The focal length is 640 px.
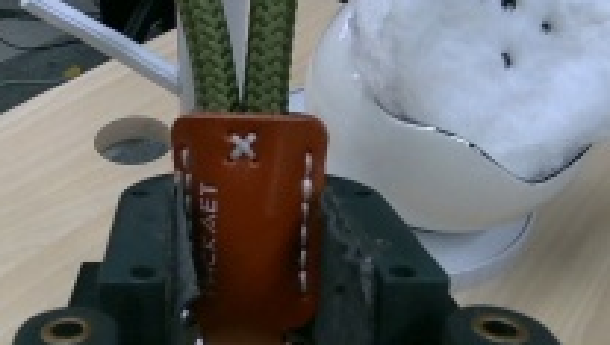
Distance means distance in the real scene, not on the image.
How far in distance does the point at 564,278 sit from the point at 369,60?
16.0 centimetres

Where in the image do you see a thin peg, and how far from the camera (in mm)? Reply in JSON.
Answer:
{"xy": [98, 39], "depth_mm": 181}

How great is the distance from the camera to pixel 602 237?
37.0 centimetres

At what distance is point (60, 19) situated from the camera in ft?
0.575

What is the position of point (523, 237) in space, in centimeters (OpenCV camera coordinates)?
(10.8, 3.3, 34.5)

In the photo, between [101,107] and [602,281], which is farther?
[101,107]

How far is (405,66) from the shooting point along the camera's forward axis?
0.265m

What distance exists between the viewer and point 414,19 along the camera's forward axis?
0.262 m

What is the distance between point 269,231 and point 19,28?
71.93 inches

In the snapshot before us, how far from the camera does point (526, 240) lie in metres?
0.357

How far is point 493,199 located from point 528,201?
0.061 feet

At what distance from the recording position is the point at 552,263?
34.9cm

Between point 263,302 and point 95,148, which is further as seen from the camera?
point 95,148

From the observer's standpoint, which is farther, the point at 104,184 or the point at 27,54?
the point at 27,54

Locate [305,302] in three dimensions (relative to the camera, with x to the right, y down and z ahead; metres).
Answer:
(0.000, 0.019, 0.095)

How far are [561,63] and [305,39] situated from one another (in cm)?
23.9

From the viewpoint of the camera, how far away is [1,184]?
345 mm

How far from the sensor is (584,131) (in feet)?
0.985
